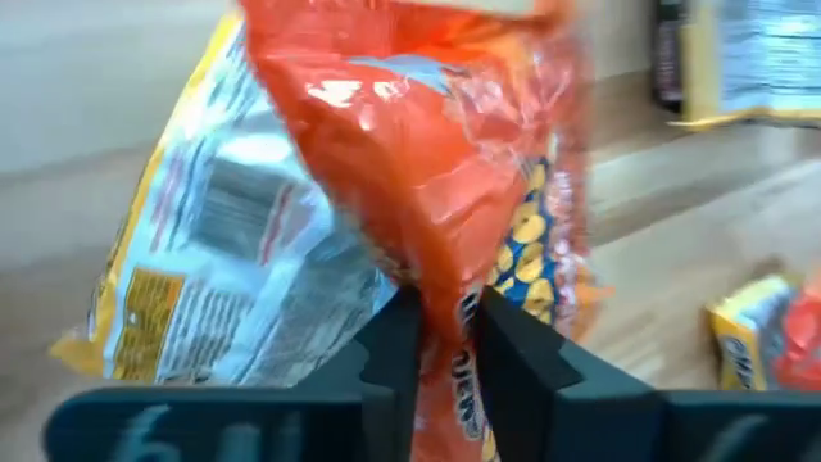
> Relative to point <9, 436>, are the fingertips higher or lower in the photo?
higher
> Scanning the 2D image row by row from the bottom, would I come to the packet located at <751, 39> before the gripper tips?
no
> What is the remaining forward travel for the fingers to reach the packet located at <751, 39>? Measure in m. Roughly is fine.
0.10 m
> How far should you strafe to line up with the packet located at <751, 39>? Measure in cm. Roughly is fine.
right by 14 cm
